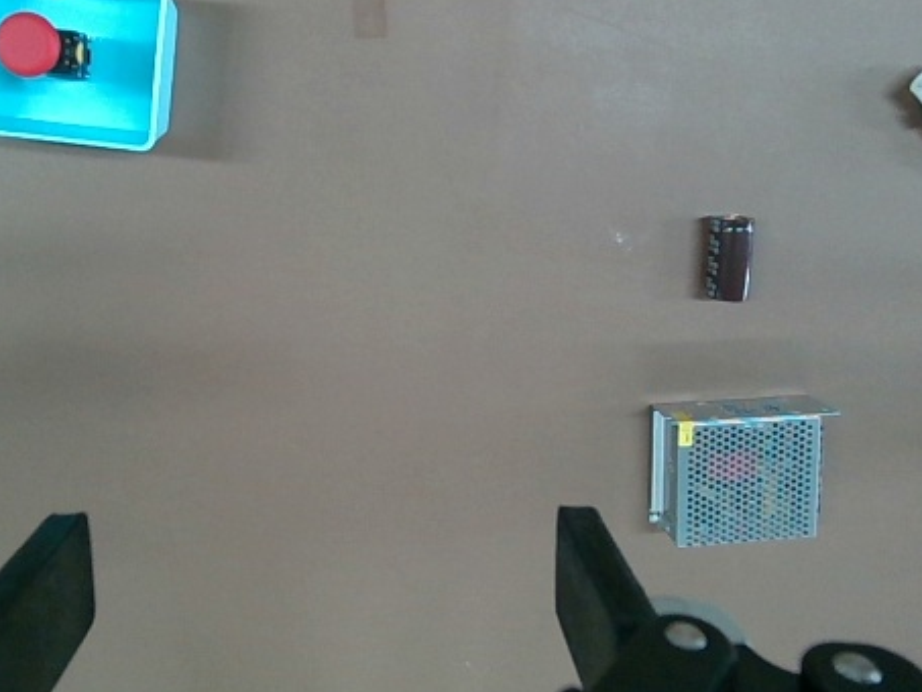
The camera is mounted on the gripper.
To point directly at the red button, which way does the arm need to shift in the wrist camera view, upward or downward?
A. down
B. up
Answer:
B
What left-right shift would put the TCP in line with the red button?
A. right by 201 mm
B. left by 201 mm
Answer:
B
